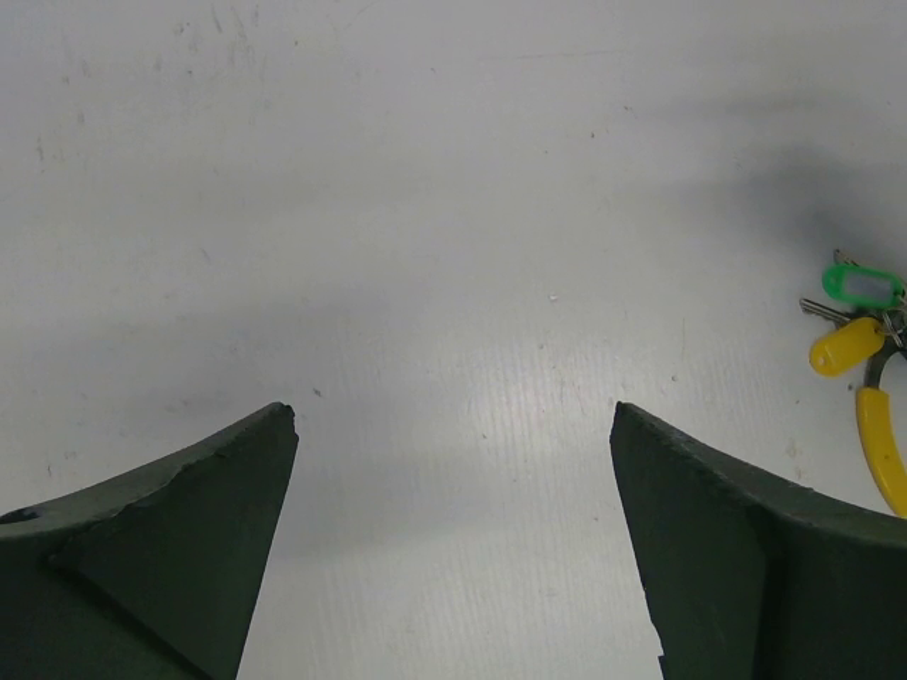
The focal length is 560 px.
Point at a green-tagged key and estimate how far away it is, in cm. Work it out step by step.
Pixel: (873, 289)
Edge pixels: (858, 306), (867, 268)
Span in pixels = √((867 - 858)² + (306 - 268)²) = 39 px
Physical span ≈ 2.4 cm
Distance = focal length × physical span / span in pixels = 560 × 2.4 / 39 = 34.5 cm
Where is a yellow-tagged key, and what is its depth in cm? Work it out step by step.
Pixel: (845, 347)
Edge pixels: (837, 329), (856, 363)
Span in pixels = √((856 - 837)² + (363 - 329)²) = 39 px
Physical span ≈ 2.3 cm
Distance = focal length × physical span / span in pixels = 560 × 2.3 / 39 = 33.0 cm
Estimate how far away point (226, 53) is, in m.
0.293
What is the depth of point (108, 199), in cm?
28.0
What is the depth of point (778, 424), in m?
0.315
